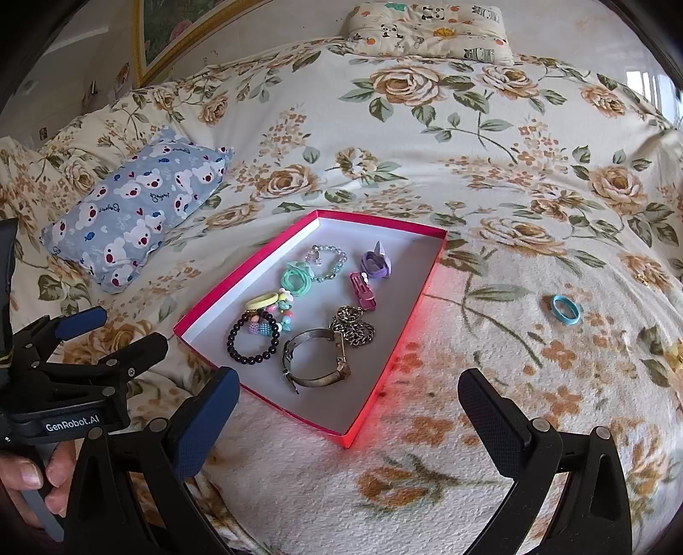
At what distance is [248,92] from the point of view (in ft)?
1.880

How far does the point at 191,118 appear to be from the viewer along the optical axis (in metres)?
0.651

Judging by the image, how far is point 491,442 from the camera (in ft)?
0.234

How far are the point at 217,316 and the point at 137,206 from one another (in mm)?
455

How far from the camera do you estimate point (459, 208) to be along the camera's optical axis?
1.383 feet

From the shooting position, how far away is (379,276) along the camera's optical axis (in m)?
0.296

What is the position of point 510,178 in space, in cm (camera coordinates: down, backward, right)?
(-25.5, -46.6, 36.6)

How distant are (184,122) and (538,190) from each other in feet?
3.537

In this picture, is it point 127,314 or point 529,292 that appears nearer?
point 529,292

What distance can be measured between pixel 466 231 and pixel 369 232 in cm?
14.9

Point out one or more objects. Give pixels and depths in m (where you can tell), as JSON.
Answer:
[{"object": "watch", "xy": [318, 357], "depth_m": 0.225}, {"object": "small blue ring", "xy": [566, 310]}, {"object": "red box", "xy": [356, 384], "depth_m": 0.200}, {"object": "black bead bracelet", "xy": [252, 340]}, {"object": "floral bed cover", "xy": [470, 128], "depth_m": 0.464}]

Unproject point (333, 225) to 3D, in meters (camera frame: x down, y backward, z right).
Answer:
(-0.106, -0.410, -0.021)

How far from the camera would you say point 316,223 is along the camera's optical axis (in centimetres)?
41.9

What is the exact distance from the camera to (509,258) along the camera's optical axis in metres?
0.298

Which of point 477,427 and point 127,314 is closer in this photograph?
point 477,427

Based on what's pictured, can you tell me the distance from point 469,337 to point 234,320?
9.60 inches

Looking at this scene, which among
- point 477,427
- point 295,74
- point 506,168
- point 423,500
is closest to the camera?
point 477,427

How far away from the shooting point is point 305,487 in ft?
0.451
